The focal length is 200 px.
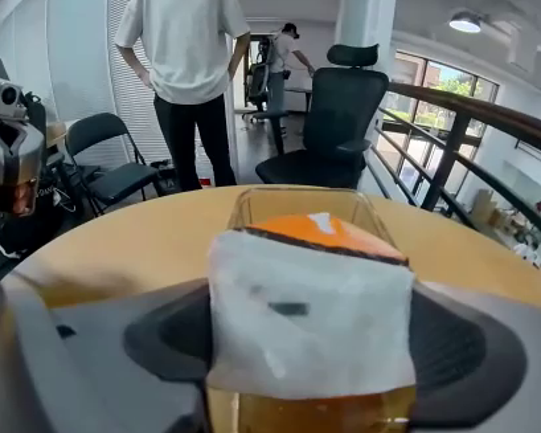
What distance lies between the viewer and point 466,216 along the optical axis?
49.8 centimetres

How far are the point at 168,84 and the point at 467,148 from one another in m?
5.45

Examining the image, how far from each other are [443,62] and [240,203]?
4528 millimetres

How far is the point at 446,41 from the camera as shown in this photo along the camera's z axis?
5.201ft

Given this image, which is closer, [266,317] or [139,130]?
[266,317]

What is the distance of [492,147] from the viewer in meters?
2.50

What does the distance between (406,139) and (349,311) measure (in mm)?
4741

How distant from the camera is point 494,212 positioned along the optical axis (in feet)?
10.13

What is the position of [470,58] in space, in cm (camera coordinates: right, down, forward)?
(330.6, -259.1, 163.0)

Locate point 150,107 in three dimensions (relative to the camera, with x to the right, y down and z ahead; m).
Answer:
(-0.935, -0.760, 1.286)

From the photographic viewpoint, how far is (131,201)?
1.66 metres

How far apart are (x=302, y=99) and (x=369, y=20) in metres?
2.68

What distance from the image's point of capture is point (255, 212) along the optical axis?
188 mm

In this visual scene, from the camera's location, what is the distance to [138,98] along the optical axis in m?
1.24

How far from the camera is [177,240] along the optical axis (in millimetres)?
265

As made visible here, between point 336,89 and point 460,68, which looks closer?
point 336,89

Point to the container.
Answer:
[298, 204]

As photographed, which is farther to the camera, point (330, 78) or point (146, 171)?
point (146, 171)
